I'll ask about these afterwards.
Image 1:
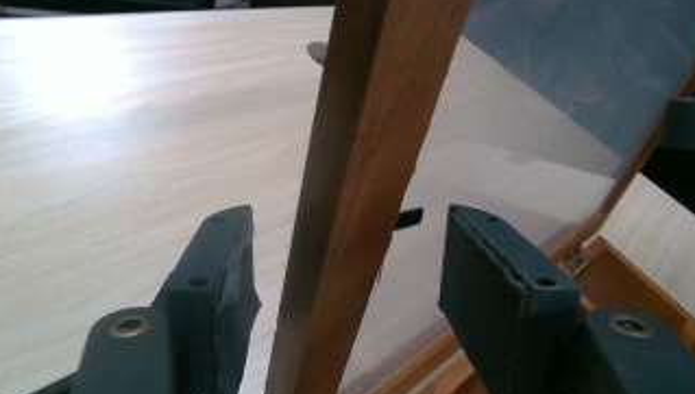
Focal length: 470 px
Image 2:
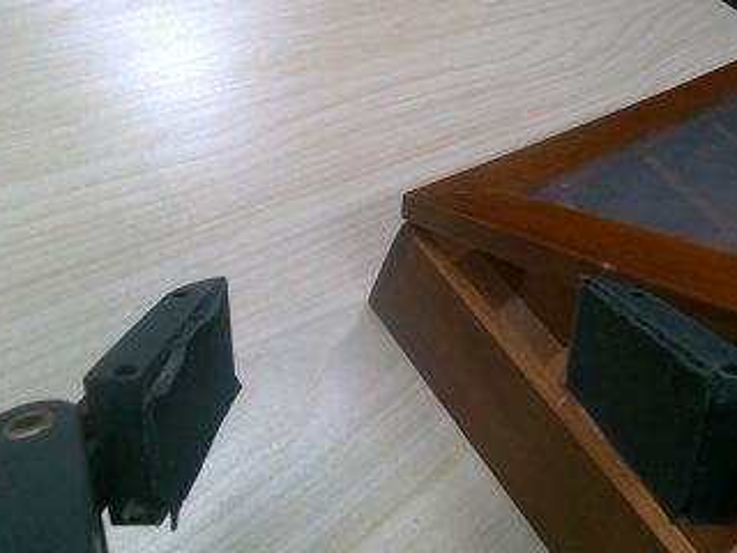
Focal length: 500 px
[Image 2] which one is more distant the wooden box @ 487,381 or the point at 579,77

point at 579,77

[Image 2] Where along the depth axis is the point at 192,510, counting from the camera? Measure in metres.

0.151

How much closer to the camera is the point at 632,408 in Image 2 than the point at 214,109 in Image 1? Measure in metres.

0.238

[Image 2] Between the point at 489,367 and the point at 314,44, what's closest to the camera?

point at 489,367

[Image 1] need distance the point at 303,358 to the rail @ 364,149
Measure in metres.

0.043

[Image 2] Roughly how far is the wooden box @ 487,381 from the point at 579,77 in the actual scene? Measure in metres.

0.280

